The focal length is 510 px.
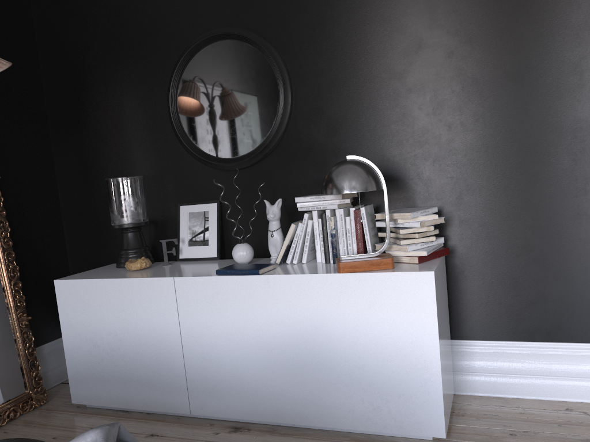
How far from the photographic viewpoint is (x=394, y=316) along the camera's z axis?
8.28 feet

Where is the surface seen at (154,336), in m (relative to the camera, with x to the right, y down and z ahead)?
(-0.85, 0.64, 3.08)

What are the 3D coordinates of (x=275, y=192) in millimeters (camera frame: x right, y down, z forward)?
(-128, -256, 3379)

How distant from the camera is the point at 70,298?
3.28 meters

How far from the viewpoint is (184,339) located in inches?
118

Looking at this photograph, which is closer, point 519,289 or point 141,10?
point 519,289

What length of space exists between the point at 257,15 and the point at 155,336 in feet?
6.93

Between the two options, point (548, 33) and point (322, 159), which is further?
point (322, 159)

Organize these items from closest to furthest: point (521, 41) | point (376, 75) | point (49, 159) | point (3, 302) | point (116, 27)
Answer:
point (521, 41), point (376, 75), point (3, 302), point (116, 27), point (49, 159)

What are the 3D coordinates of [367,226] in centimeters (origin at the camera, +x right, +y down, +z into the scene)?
(40, -3, 282)

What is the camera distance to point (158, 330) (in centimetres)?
306

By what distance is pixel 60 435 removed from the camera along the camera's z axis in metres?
3.05

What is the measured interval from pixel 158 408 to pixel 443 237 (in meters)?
1.99

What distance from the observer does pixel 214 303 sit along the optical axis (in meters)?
2.89

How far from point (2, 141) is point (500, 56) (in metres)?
3.32

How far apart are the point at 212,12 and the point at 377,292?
7.09ft

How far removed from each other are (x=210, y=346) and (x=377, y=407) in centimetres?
100

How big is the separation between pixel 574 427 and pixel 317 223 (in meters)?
1.69

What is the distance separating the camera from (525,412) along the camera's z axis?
2782 mm

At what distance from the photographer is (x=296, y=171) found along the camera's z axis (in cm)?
331

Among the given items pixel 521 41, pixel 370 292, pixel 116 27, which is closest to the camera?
pixel 370 292

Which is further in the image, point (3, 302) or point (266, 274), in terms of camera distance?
point (3, 302)

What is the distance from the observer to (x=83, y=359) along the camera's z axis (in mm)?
3306
